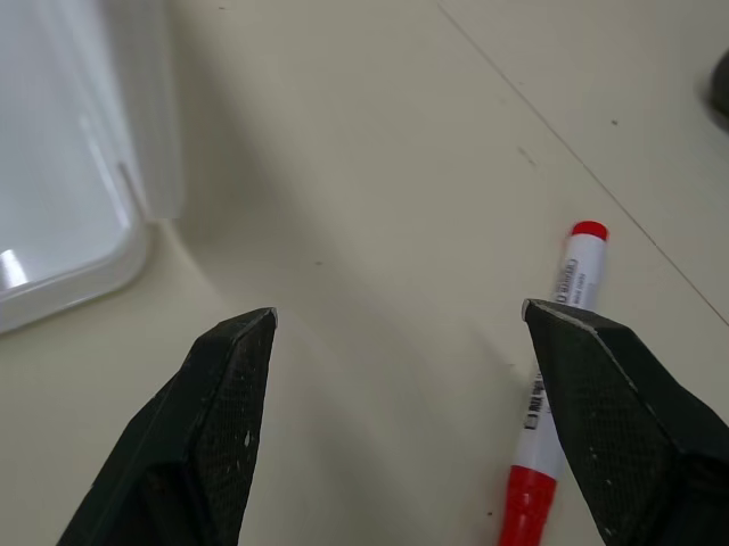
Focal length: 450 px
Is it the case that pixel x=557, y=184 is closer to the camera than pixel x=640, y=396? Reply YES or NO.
NO

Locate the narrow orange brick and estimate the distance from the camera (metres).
There isn't a narrow orange brick in this view.

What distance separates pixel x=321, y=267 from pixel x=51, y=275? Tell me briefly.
The distance separating pixel x=321, y=267 and pixel x=51, y=275 is roughly 0.079 metres.

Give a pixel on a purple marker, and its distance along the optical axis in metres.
I can't find the purple marker in this picture.

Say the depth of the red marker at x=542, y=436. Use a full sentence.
The scene depth at the red marker at x=542, y=436 is 0.139 metres.

